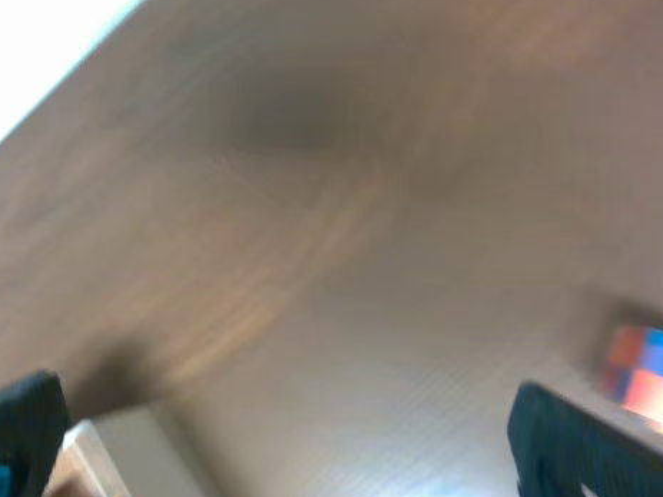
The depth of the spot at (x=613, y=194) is 14.0in.
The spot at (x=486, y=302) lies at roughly 14.1in from the camera.
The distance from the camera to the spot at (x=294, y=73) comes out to 16.3in.
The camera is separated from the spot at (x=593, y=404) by 13.2in.
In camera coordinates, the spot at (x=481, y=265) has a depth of 14.3in.
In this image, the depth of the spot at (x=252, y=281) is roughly 15.3in.
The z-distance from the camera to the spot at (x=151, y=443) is 13.9in.
